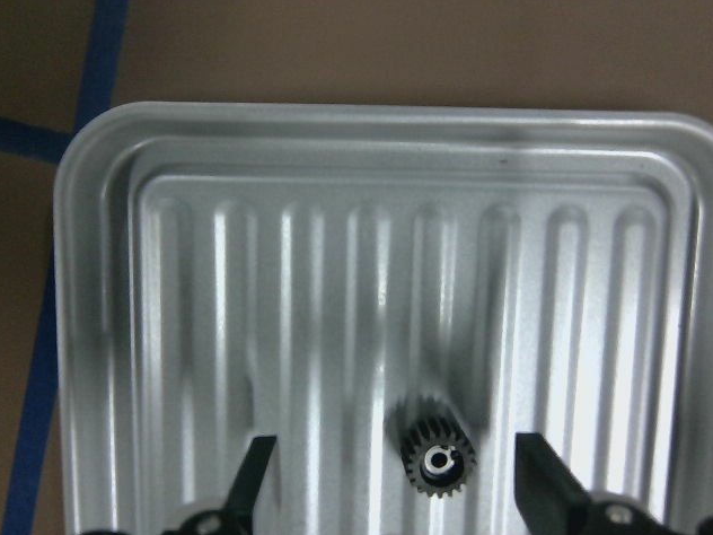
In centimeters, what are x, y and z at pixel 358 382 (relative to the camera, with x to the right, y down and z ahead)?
(0.1, 3.6, 16.4)

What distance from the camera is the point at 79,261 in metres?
0.15

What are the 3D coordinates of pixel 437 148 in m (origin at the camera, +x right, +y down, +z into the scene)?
(0.024, -0.035, 0.155)

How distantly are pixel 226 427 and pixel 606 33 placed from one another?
16.7cm

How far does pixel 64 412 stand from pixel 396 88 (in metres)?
0.14

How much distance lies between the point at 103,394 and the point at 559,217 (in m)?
0.15

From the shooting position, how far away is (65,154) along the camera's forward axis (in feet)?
0.47

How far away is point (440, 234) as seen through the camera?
158 millimetres

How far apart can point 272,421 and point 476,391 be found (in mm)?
65

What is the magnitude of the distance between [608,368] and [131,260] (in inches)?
5.99

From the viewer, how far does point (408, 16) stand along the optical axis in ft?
0.50

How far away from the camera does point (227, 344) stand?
163 millimetres

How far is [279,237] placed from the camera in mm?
159

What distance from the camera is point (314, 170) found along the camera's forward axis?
0.514 feet

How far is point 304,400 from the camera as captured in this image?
165 millimetres

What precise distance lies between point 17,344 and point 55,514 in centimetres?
5.8

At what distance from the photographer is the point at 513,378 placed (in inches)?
6.43

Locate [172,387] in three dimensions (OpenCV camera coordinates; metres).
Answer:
(-0.058, 0.038, 0.165)
